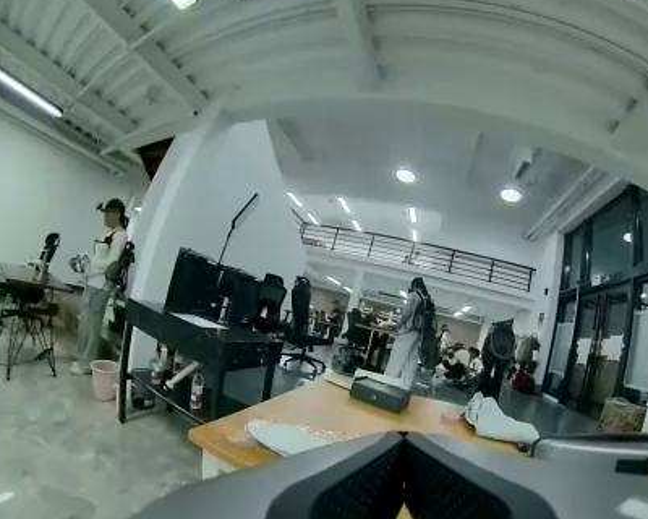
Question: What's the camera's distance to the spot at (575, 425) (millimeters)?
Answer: ~1746mm

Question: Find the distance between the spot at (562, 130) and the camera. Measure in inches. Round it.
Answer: ~43in

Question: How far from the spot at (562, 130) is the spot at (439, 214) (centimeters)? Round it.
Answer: ~579cm

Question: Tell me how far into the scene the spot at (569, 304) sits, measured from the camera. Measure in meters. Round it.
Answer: ~3.70m

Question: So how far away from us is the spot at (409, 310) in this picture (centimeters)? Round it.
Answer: ~277cm

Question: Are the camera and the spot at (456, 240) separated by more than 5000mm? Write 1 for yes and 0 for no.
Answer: 1

